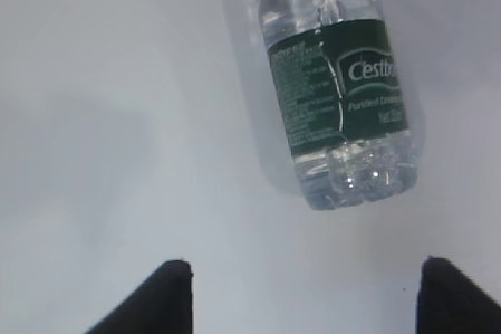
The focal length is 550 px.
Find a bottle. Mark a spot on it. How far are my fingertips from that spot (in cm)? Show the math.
Where the fingertips would meet: at (305, 298), depth: about 12.0 cm
Bottle: at (353, 146), depth: about 24.4 cm
Forward = object depth - fingertip depth = 24.4 - 12.0 = 12.4 cm
Right of the fingertips: about 2.4 cm
Down from the fingertips: about -3.5 cm
Total distance = sqrt(forward^2 + right^2 + down^2) = sqrt(12.4^2 + 2.4^2 + (-3.5)^2) = 13.1 cm
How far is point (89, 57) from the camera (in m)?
0.297
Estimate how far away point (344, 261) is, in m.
0.300
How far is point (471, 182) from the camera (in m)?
0.302
